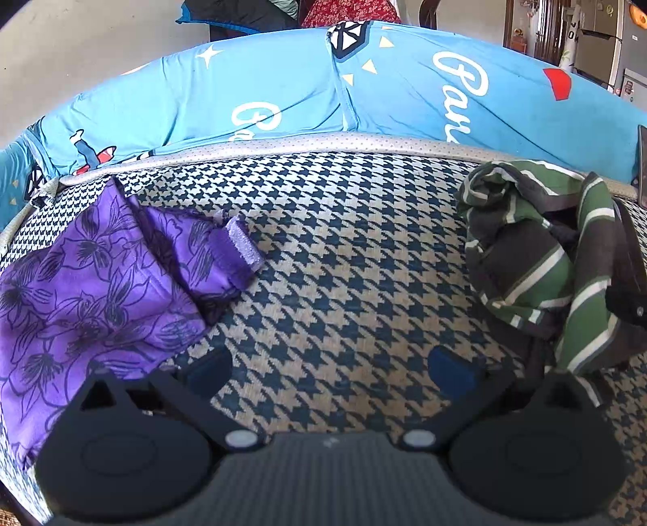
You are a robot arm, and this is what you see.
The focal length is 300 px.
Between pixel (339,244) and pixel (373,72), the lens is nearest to pixel (339,244).
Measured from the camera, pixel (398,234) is 278 mm away.
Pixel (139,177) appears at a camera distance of 398 mm.
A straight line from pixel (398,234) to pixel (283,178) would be 158 mm long.
